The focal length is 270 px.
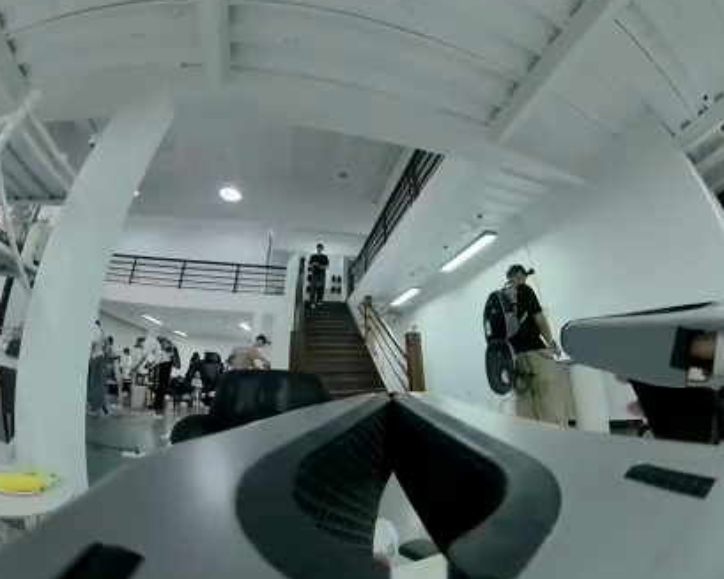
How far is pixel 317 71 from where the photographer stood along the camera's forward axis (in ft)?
4.66

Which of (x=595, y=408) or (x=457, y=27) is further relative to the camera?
(x=595, y=408)

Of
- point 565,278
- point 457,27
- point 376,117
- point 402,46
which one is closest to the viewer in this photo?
point 457,27

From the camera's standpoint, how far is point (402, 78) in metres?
1.43

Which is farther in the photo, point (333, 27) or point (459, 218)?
point (459, 218)

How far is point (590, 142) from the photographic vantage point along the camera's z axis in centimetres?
160.6

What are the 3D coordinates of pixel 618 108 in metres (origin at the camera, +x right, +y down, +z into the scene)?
(1.972, -1.382, 1.230)

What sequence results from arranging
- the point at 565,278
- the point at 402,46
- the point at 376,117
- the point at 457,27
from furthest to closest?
the point at 565,278 > the point at 376,117 > the point at 402,46 > the point at 457,27

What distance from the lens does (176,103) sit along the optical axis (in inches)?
51.20

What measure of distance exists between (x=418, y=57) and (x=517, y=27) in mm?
638

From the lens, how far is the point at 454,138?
1725mm

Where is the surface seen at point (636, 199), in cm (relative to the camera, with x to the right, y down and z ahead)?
(248.0, -77.3, 160.3)

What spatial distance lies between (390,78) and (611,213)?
7.847 ft

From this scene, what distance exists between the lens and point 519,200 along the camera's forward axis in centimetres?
246.9

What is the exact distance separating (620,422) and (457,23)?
3.29 meters

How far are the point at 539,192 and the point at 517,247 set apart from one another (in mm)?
987

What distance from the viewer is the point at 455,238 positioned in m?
3.14

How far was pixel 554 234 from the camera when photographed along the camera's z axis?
2.56 m

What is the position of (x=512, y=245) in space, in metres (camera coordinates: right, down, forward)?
(2.037, -0.579, 3.242)

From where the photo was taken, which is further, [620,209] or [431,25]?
[620,209]

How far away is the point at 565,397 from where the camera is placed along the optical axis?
1884mm

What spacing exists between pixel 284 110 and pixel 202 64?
0.73 meters

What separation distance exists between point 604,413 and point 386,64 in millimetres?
3146
